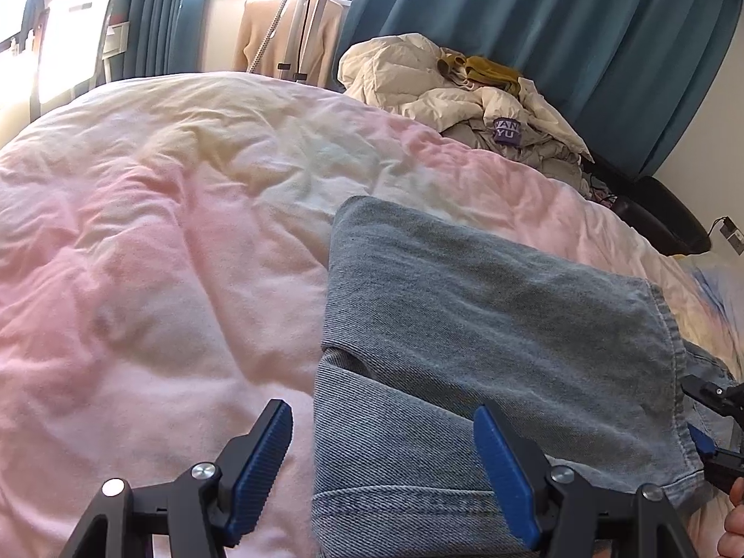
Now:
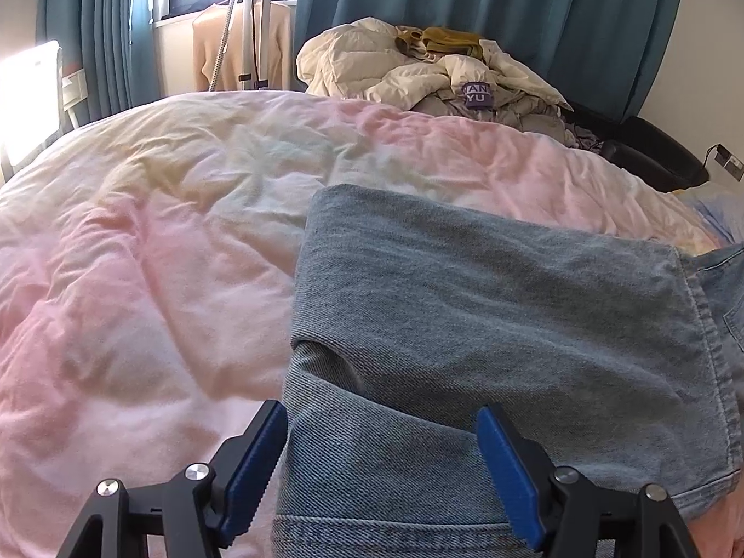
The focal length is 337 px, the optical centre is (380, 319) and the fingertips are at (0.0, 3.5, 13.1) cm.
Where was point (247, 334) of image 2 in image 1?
[295, 325]
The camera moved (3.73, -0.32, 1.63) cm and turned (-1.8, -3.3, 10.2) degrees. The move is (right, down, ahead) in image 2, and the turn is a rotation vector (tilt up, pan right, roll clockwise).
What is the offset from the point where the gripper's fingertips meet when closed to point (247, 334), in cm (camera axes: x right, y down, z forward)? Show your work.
Same point in image 1: (295, 325)
Lens distortion: too large to triangulate
Estimated depth ≈ 18.2 cm
Right of the camera ≈ -7.6 cm
Down from the camera ≈ 0.9 cm
From the fingertips = (right, down, depth) - fingertips = (-7.6, 0.9, 18.2) - (0.0, 3.5, 13.1) = (-7.6, -2.6, 5.1) cm
Between the fingers? no
